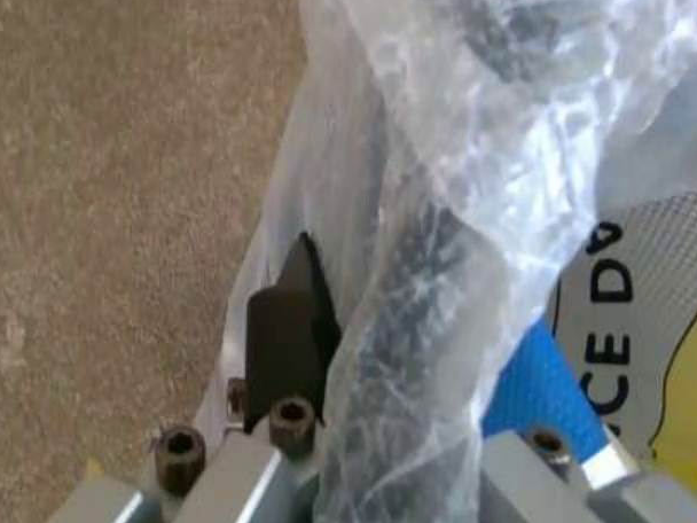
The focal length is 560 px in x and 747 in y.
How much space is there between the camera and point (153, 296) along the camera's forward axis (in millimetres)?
349

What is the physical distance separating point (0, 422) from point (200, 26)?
0.778ft

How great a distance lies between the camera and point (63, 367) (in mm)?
321

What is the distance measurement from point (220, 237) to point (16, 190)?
5.19 inches

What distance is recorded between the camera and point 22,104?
13.23 inches

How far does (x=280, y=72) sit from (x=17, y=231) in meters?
0.198

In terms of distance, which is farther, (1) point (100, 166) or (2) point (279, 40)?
(2) point (279, 40)

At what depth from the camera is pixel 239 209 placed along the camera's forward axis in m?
0.379

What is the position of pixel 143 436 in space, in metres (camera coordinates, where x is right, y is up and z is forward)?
(-0.128, -0.082, 0.334)

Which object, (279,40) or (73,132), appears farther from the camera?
(279,40)

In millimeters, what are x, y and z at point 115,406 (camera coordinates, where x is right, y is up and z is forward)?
(-145, -68, 329)

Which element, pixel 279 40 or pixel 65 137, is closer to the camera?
pixel 65 137

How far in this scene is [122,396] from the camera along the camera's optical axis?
0.332 metres

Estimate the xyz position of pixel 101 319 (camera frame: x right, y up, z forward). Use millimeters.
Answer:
(-156, -27, 334)

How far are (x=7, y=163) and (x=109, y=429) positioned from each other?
5.61 inches

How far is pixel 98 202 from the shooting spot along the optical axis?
1.130ft

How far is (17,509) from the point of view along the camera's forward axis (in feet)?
0.983

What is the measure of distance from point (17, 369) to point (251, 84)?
8.34 inches

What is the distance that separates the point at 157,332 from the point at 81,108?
12.3 cm

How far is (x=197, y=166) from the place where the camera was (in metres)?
0.373

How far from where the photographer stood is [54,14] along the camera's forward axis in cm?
35.2
